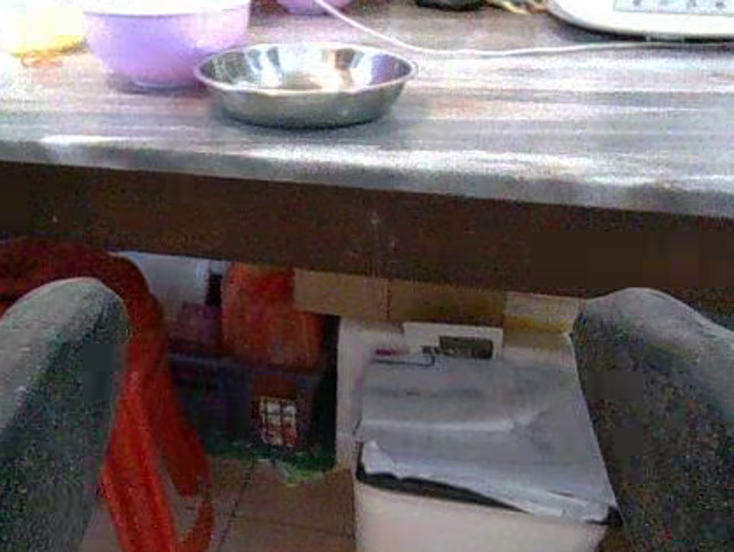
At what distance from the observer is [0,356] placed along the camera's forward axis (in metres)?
0.071

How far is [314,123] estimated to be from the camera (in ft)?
1.494

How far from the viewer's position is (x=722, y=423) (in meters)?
0.072

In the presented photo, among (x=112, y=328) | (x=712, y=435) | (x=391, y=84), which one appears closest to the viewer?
(x=712, y=435)

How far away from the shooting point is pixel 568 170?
0.405m

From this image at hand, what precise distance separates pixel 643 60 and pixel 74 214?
0.514 meters

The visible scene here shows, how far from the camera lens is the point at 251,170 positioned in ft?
1.394

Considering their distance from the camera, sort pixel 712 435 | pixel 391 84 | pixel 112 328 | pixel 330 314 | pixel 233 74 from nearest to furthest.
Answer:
pixel 712 435
pixel 112 328
pixel 391 84
pixel 233 74
pixel 330 314

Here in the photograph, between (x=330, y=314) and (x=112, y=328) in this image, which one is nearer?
(x=112, y=328)

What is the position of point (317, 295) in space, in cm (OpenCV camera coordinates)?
(-7.2, 2.8, 102.7)

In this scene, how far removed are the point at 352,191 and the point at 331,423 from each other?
79.5cm

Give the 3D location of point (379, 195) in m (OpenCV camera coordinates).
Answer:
(0.006, -0.047, 0.421)

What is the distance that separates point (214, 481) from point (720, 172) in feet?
3.071

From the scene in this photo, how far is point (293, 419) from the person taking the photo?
114.7 cm

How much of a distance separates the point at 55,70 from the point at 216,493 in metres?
0.734

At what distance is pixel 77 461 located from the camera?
0.254 ft

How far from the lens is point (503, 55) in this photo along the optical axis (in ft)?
2.236

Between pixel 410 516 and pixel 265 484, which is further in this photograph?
pixel 265 484

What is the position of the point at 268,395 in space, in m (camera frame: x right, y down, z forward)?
(-0.159, 0.193, 1.134)

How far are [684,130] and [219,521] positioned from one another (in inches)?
33.99

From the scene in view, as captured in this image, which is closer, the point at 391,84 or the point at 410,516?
the point at 391,84

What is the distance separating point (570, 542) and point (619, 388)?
83.3cm

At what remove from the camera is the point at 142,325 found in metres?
0.754
